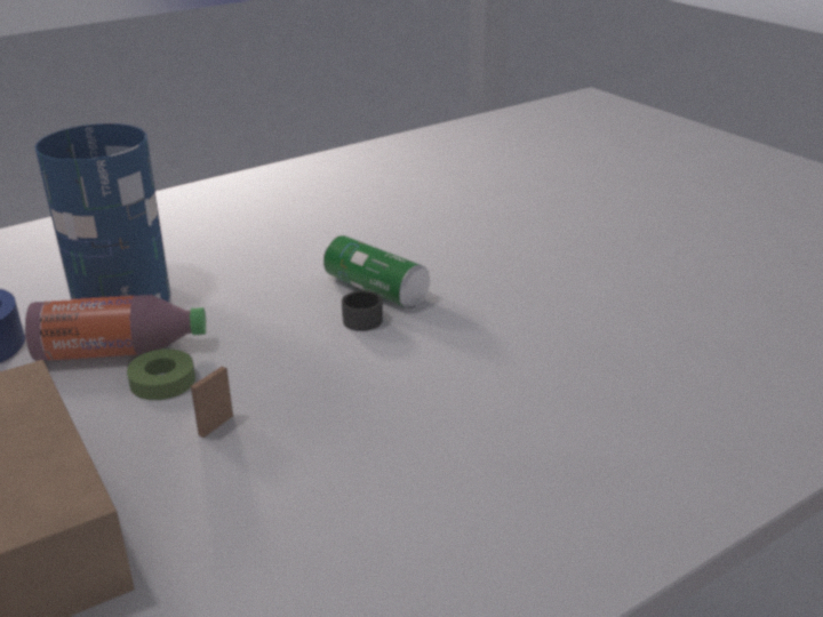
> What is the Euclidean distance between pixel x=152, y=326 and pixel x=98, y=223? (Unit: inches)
Approx. 5.2 inches
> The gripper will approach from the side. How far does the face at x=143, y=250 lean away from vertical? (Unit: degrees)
Approx. 1°
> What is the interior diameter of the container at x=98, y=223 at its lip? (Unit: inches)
Approx. 4.5 inches
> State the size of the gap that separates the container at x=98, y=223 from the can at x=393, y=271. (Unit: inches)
Approx. 7.3 inches
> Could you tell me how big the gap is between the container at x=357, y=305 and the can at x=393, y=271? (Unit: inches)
Approx. 0.6 inches
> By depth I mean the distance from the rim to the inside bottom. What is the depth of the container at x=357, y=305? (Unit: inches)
Approx. 0.8 inches
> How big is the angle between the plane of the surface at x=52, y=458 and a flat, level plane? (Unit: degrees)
Approx. 0°
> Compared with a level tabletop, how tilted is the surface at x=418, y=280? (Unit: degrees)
Approx. 90°
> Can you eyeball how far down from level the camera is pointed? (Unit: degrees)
Approx. 30°
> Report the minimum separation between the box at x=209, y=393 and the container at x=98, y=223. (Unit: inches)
Approx. 9.0 inches
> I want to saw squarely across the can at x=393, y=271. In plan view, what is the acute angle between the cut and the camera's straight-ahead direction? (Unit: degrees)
Approx. 41°
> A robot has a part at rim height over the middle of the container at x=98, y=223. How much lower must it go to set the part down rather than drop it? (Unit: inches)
Approx. 7.6 inches
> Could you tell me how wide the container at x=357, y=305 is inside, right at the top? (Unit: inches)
Approx. 1.6 inches
